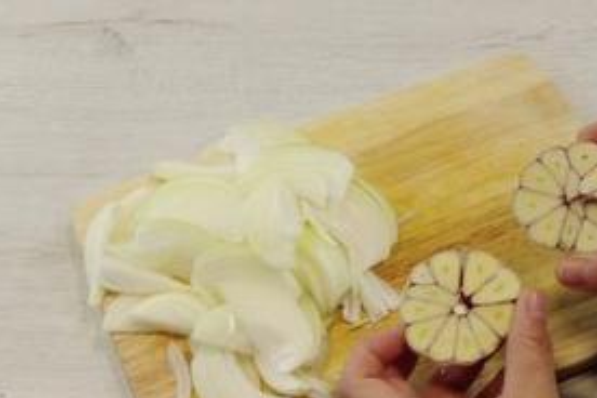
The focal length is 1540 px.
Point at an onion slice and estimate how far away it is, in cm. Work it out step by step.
Position in the image: (154, 314)
Endpoints: (104, 316), (206, 310)
Apparent span = √((206 - 104)² + (316 - 310)²) = 102 px
True span ≈ 4.7 cm
Distance = focal length · true span / apparent span = 1540 · 4.7 / 102 = 71.0 cm
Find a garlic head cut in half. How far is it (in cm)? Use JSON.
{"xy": [576, 197], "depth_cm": 67.4}
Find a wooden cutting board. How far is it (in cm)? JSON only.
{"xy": [435, 208], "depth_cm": 74.0}
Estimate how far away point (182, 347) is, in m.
0.715
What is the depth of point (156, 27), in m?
0.857
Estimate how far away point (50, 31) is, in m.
0.860
